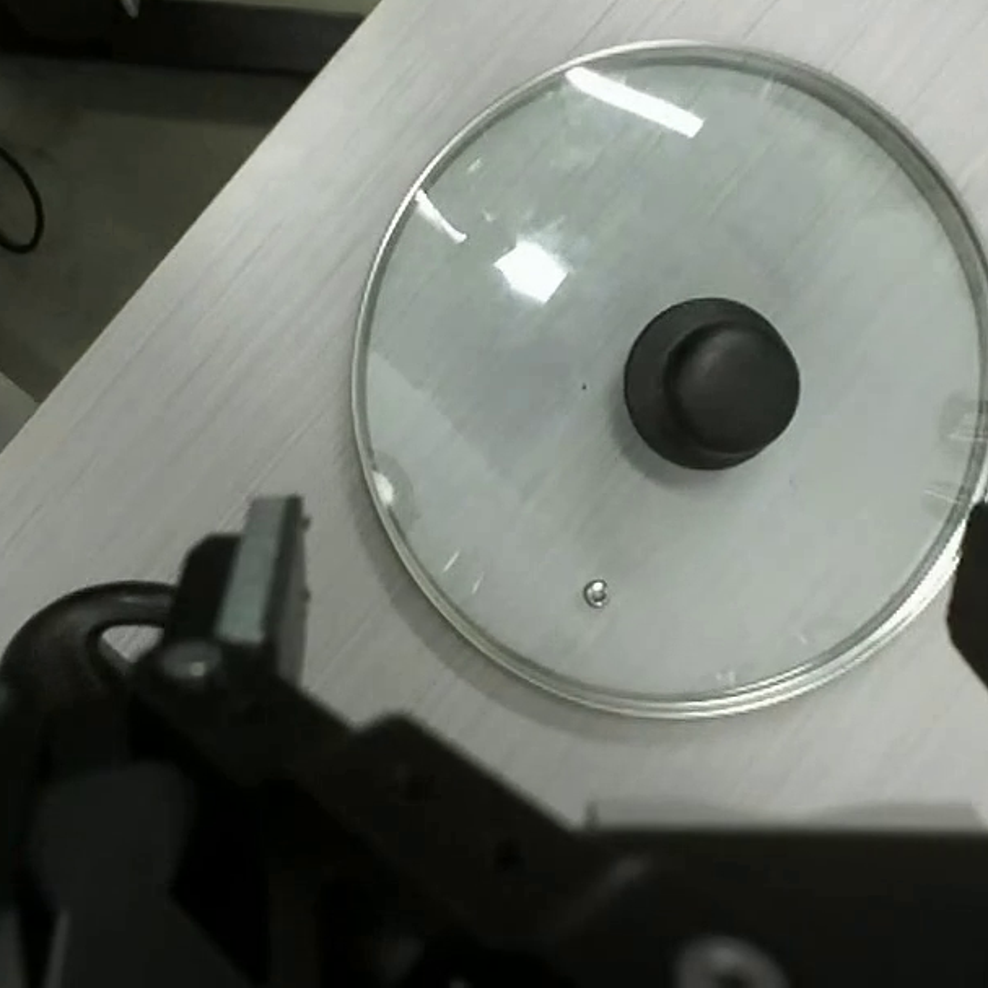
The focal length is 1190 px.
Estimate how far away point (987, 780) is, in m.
0.472
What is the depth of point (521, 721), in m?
0.451
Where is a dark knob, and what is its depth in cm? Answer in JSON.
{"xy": [713, 388], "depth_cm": 41.1}
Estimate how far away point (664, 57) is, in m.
0.447
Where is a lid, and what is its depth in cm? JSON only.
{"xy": [684, 331], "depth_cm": 42.2}
